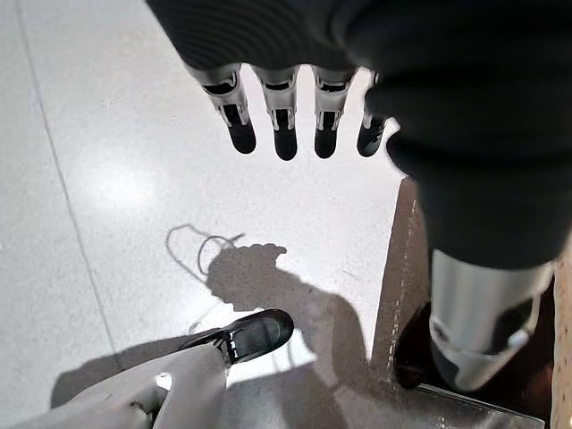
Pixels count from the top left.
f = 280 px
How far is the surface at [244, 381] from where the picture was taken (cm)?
47.0 cm.
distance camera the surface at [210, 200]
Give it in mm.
535 mm.
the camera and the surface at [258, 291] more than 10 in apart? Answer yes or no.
Yes.
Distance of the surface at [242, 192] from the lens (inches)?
21.6 in.
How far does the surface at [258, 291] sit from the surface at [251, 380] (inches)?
5.7 in.
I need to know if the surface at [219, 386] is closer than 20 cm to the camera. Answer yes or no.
No.
